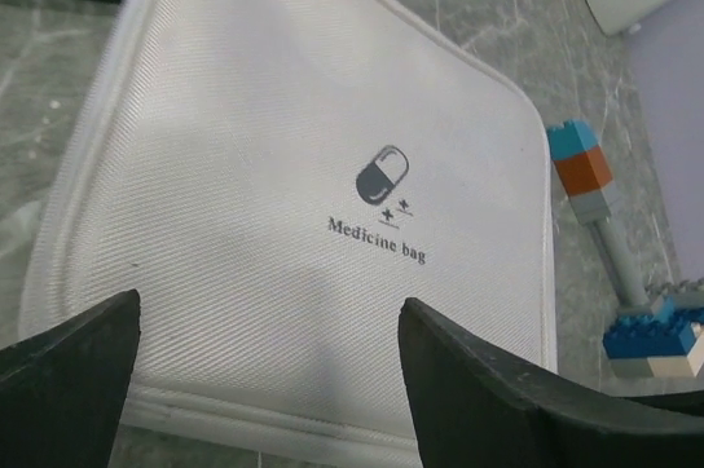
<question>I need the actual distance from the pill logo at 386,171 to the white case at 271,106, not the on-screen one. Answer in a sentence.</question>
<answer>Taking depth into account, the pill logo at 386,171 and the white case at 271,106 are 6.3 centimetres apart.</answer>
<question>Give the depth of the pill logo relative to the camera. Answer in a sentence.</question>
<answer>Measured from the camera, the pill logo is 23.6 centimetres away.</answer>
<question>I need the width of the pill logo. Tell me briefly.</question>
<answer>The breadth of the pill logo is about 1.7 centimetres.</answer>
